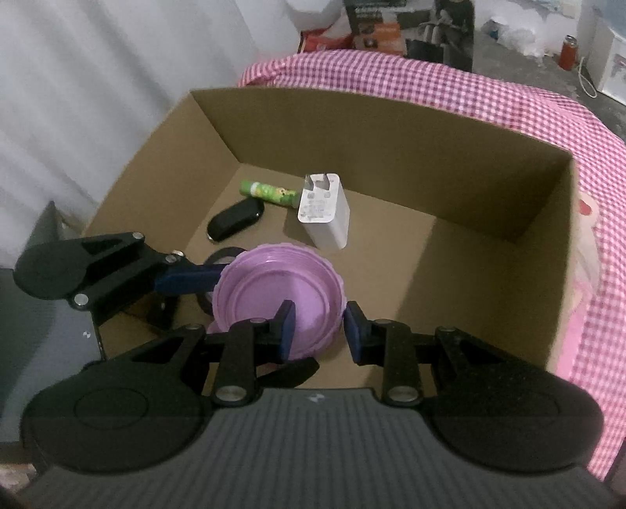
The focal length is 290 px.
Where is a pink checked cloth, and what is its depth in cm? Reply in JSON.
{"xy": [540, 114], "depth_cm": 24.0}
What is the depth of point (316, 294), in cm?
16.0
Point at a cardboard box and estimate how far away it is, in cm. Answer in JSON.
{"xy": [461, 209], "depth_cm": 20.8}
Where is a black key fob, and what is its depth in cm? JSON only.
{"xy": [240, 216], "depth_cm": 27.6}
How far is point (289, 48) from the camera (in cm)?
117.0
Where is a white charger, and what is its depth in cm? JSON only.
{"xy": [322, 211], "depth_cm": 21.2}
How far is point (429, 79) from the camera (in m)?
0.286
